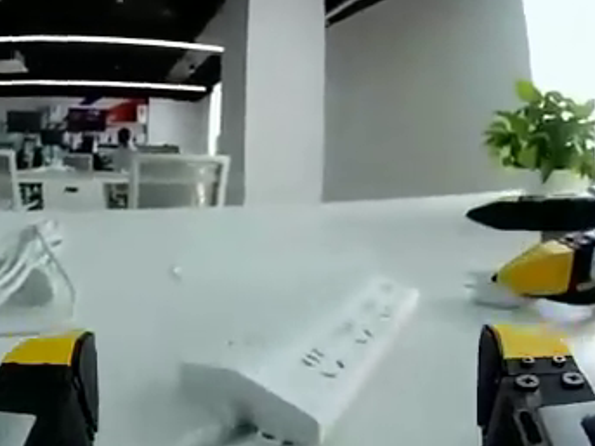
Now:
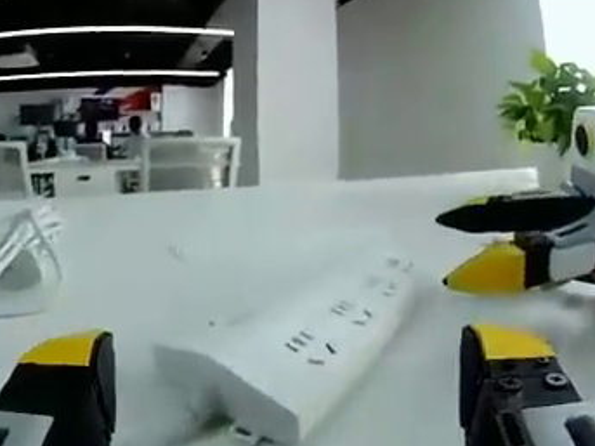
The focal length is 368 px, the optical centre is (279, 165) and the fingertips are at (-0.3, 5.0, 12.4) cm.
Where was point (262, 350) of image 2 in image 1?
[281, 365]
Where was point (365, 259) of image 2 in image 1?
[361, 282]
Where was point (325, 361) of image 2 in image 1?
[336, 375]
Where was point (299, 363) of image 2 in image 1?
[314, 376]
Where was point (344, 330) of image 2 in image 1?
[349, 348]
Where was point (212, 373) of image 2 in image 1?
[238, 386]
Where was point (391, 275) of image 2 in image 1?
[385, 298]
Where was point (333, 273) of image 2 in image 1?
[333, 295]
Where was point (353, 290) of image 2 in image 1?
[352, 312]
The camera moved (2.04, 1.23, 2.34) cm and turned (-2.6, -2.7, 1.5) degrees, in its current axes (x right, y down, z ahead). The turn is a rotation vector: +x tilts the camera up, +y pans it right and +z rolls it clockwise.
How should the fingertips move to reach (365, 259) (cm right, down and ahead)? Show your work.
Same point in image 1: (361, 282)
Lens distortion: too large to triangulate
Depth by eye ≈ 27.6 cm
Right of the camera ≈ 6.7 cm
Down from the camera ≈ 7.4 cm
From the fingertips = (right, down, depth) - fingertips = (6.7, 7.4, 27.6) - (-0.3, 5.0, 12.4) = (7.0, 2.4, 15.2) cm
Between the fingers? no
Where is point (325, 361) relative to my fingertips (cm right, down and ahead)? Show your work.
Same point in image 1: (336, 375)
Lens distortion: too large to triangulate
Depth by eye ≈ 15.2 cm
Right of the camera ≈ 2.1 cm
Down from the camera ≈ 9.1 cm
From the fingertips = (right, down, depth) - fingertips = (2.1, 9.1, 15.2) - (-0.3, 5.0, 12.4) = (2.4, 4.1, 2.8) cm
Between the fingers? no
